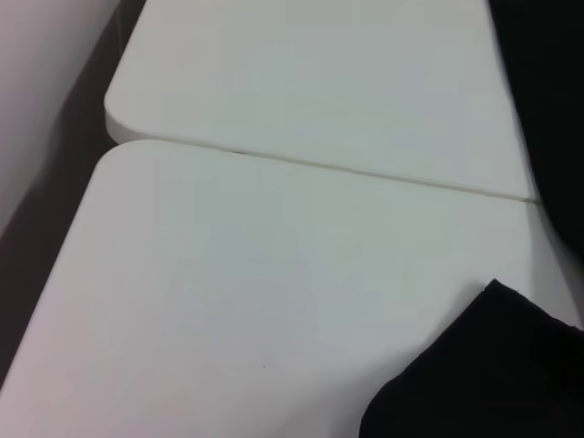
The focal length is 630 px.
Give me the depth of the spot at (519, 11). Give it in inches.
Around 20.4 inches
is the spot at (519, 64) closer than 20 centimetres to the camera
No
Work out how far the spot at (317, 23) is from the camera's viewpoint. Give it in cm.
Around 46.4 centimetres
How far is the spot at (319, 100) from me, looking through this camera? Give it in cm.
Around 40.0 centimetres
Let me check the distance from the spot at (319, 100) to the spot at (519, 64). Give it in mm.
Around 165 millimetres
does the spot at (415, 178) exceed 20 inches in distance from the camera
No
